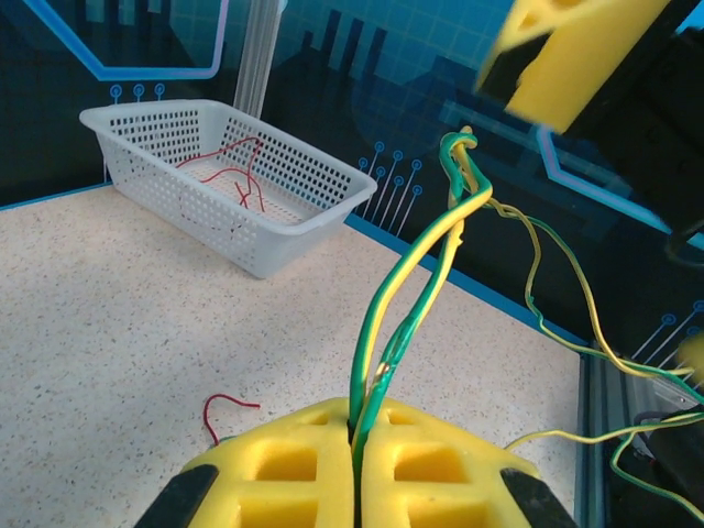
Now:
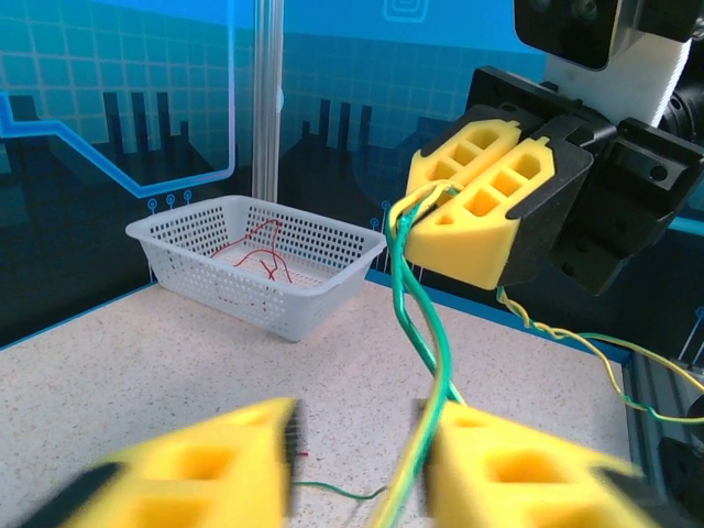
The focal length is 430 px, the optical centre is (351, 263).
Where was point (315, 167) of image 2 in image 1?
[309, 88]
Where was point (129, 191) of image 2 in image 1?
[88, 70]
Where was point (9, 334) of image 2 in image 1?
out of view
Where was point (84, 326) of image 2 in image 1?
[17, 220]
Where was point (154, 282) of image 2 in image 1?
[108, 183]
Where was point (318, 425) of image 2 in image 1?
[274, 375]
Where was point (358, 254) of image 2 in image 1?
[340, 195]
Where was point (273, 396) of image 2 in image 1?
[229, 336]
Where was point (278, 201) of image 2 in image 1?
[262, 118]
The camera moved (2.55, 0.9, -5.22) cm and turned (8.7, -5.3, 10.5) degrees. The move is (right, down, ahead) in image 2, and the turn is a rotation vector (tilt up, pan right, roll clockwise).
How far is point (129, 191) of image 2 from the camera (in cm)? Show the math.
Match in image 1: (88, 70)
Lens distortion: small
With the camera's turn undone = (88, 70) rotated by (-8.7, 5.3, -10.5) degrees = (128, 193)
Parallax in y = 193 − 191 = 2 px, too small to triangulate
Depth ≈ 64.8 cm
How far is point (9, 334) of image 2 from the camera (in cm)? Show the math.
Match in image 1: out of view, so can't triangulate
Depth ≈ 55.0 cm
